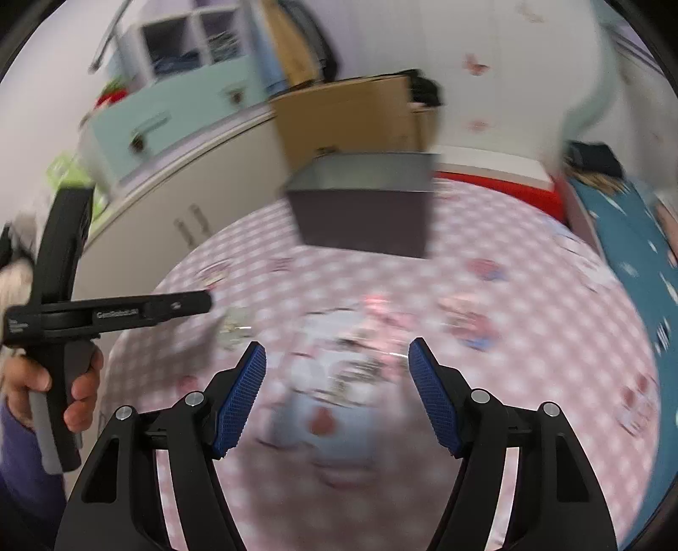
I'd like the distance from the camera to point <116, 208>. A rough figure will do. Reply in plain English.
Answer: Around 511 millimetres.
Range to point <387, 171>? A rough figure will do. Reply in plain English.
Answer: About 242 millimetres from the camera.
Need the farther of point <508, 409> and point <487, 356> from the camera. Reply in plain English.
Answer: Farther: point <487, 356>
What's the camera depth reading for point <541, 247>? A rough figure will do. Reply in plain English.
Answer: 204 millimetres, roughly.
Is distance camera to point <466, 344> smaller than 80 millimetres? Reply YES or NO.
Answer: NO
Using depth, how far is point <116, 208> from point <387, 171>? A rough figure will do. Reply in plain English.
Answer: 706 millimetres or so.
